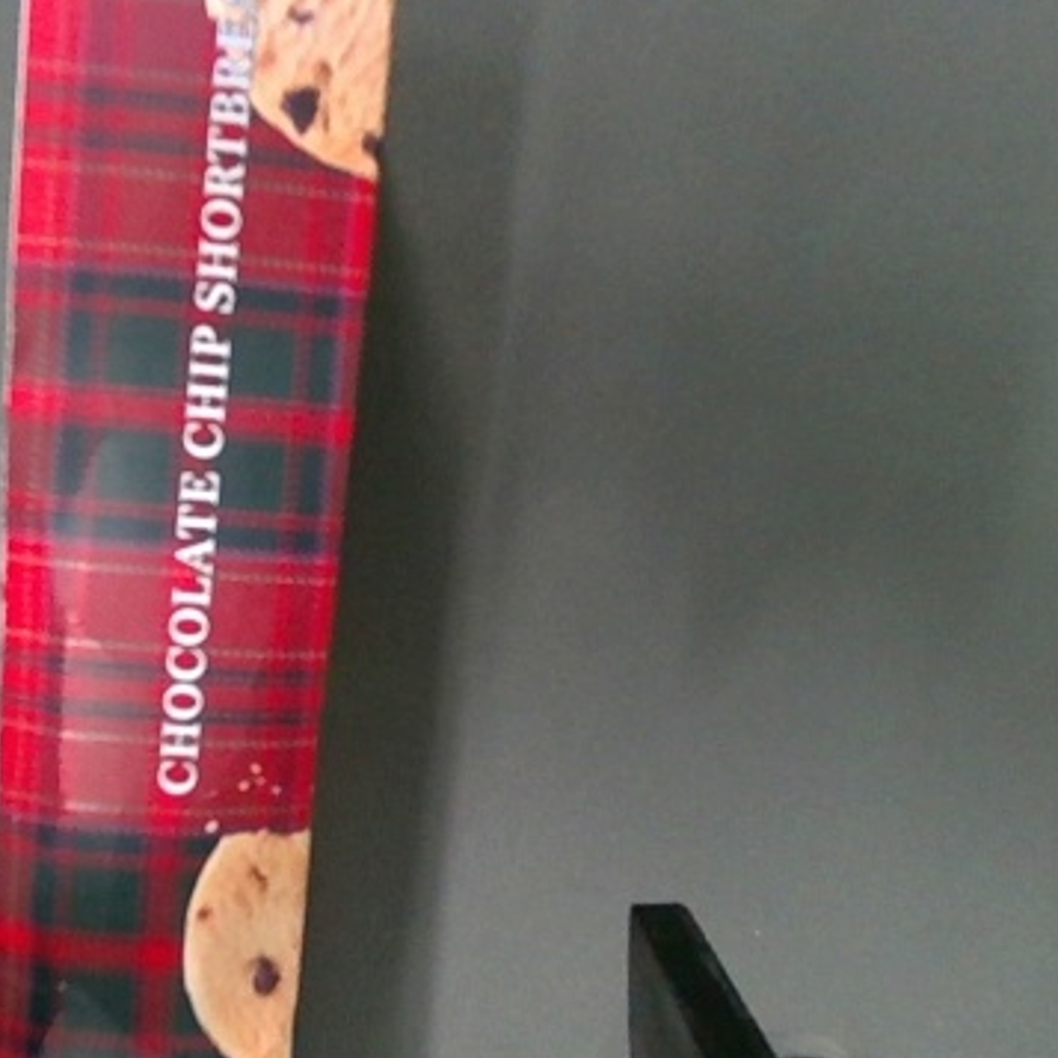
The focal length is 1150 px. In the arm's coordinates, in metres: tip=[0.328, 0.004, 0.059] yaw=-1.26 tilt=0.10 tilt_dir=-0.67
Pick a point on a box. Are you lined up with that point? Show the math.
Box: at (205, 31)
Spot straight below the gripper: (285, 911)
Error right in the image: about -0.007 m
Error up in the image: about 0.110 m
Image right, in the arm's axes = (cos(yaw), sin(yaw)) = (cos(-1.26), sin(-1.26)) = (0.306, -0.952)
Image up, in the arm's axes = (-sin(yaw), cos(yaw)) = (0.952, 0.306)
Move = error right * image right + error up * image up = -0.007 * (0.306, -0.952) + 0.110 * (0.952, 0.306) = (0.103, 0.040) m
Goal = tip + move = (0.328, 0.004) + (0.103, 0.040) = (0.431, 0.044) m
Length of the move = sqrt(0.103^2 + 0.040^2) = 0.110 m
Lined up (within 0.02 m)? 0.110 >= 0.02, so no
